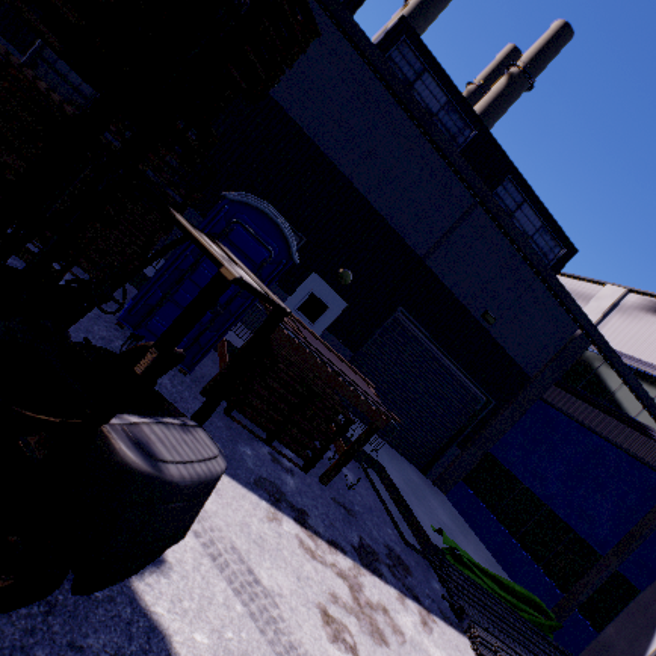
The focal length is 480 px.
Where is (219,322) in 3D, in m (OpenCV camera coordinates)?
(-1.79, -0.08, 8.02)

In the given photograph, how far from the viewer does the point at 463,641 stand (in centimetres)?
764

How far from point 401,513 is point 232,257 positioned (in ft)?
29.7

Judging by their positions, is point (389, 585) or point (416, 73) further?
point (416, 73)

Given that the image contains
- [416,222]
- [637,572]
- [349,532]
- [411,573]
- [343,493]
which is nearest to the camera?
[349,532]

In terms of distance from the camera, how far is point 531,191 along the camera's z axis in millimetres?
18103

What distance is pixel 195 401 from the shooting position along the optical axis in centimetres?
741

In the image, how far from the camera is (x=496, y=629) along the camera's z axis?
29.5 feet

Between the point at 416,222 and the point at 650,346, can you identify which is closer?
the point at 416,222

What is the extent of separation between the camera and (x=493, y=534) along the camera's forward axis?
14.8m

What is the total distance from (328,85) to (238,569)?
11.8m

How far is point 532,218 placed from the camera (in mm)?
18570

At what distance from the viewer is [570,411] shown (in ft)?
51.7

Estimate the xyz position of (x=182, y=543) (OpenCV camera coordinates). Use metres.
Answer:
(-1.32, 1.94, 4.32)

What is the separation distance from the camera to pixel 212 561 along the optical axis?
444 centimetres

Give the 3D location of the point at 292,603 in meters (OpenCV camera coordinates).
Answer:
(-0.36, 2.80, 4.86)

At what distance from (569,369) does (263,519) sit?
48.0 ft

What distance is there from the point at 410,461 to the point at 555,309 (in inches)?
279

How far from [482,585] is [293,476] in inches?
203

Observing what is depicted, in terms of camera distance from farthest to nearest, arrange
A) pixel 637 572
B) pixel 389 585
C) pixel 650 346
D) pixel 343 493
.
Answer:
pixel 650 346, pixel 637 572, pixel 343 493, pixel 389 585

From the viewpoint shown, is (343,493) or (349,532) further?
(343,493)

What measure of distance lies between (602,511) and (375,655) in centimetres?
1034

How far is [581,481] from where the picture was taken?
13.9 meters
